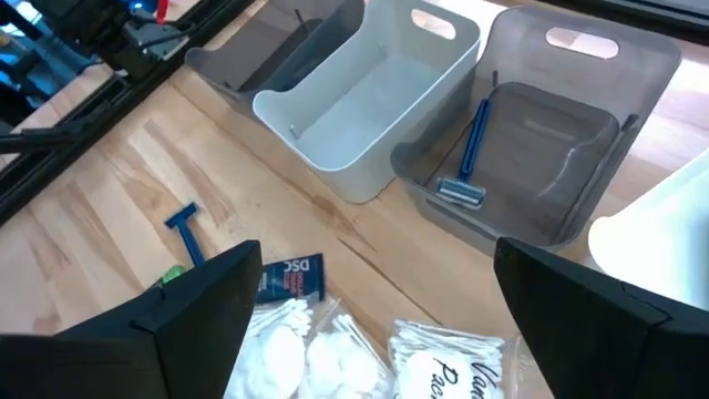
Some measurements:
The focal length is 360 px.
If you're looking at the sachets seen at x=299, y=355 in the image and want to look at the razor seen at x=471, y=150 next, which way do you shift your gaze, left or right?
Right
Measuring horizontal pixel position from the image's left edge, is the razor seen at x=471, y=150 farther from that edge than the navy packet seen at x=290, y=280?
Yes
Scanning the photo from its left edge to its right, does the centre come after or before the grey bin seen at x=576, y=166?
Before
